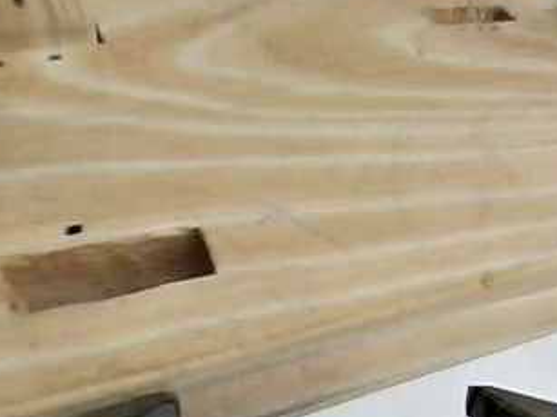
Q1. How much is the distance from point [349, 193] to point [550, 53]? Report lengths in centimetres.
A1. 11.9cm

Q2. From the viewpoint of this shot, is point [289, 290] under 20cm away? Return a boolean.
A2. true

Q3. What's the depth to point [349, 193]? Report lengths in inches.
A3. 5.4in

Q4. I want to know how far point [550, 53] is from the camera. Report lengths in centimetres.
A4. 20.7cm

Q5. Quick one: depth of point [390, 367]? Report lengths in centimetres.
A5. 12.5cm

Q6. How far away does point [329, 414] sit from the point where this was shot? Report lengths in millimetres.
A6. 126mm

